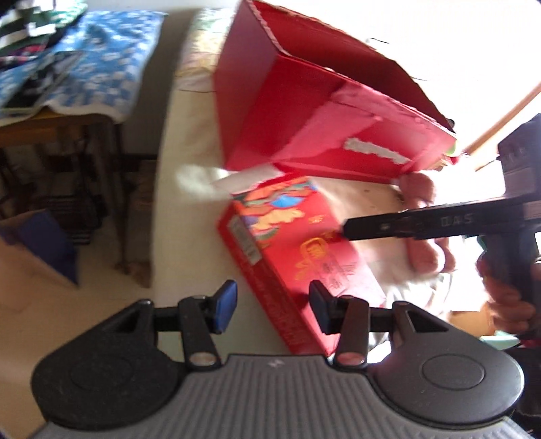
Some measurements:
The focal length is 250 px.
At which pixel can you see a flat red box, and how far away, in m? Not visible? Then just say "not visible". Answer: (298, 250), 0.172 m
